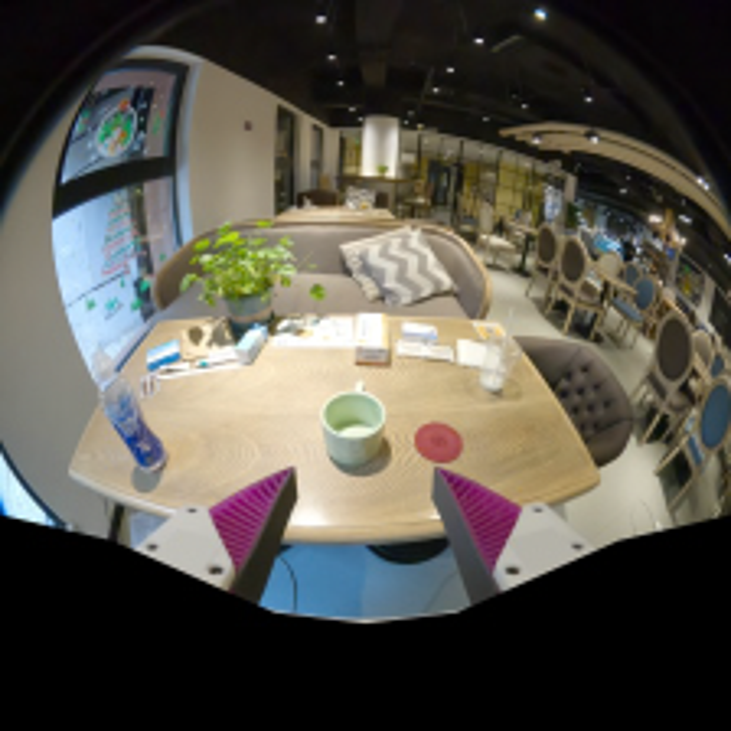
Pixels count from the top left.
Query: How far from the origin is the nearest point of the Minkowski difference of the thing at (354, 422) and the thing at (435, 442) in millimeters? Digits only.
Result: 62
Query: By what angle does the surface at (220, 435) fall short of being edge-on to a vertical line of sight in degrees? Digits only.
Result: 90
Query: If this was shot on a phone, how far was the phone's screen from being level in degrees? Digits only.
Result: 51
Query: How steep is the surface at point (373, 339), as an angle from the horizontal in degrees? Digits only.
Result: 1
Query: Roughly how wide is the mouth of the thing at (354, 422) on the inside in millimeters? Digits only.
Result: 93
